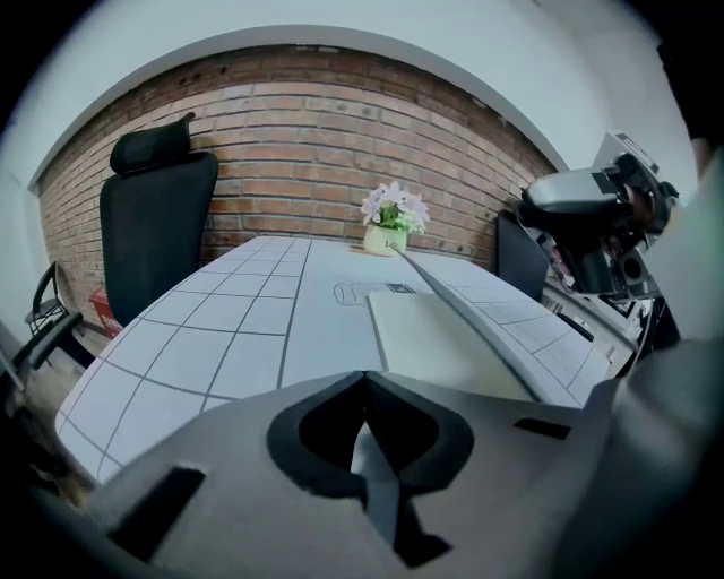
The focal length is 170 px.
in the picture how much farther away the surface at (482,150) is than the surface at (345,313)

31.3cm

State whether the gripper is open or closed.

The gripper is closed, with its fingertips together.

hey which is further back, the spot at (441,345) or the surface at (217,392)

the spot at (441,345)

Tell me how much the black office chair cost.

Can't tell from the photo.

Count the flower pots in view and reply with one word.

One

